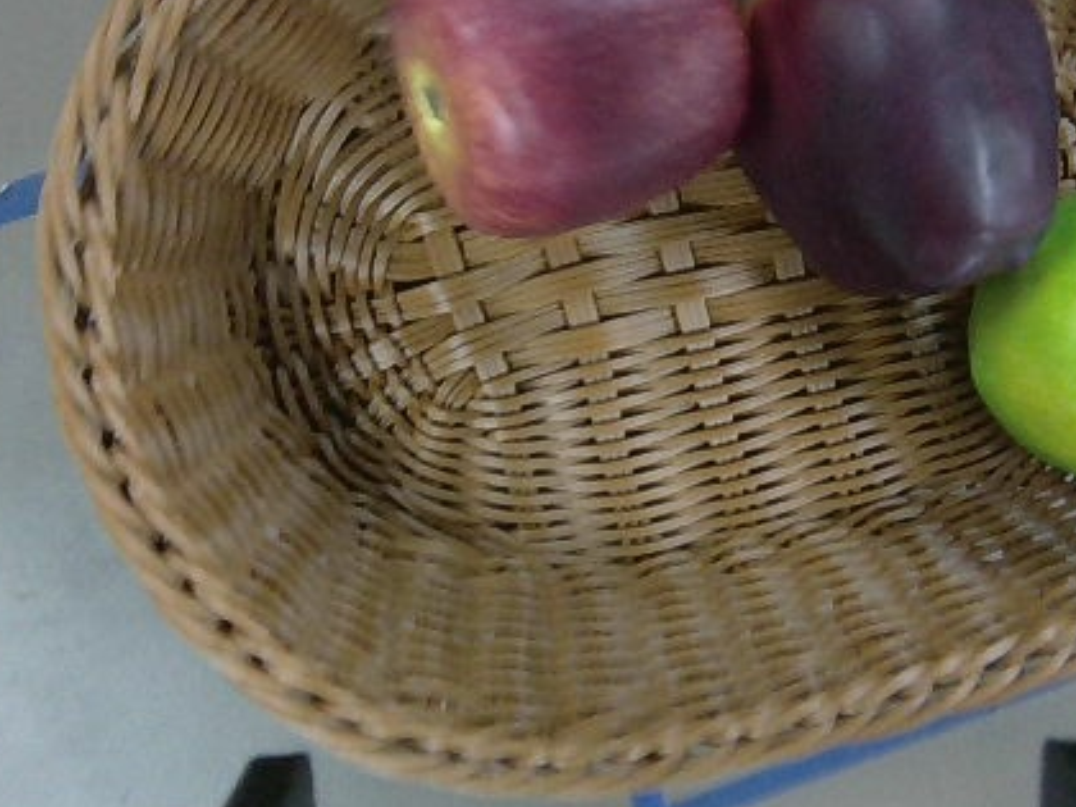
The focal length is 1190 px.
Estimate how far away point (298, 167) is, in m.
0.30
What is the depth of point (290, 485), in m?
0.31
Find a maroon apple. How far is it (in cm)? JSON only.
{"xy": [897, 144], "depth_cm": 25.2}
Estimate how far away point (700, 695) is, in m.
0.30
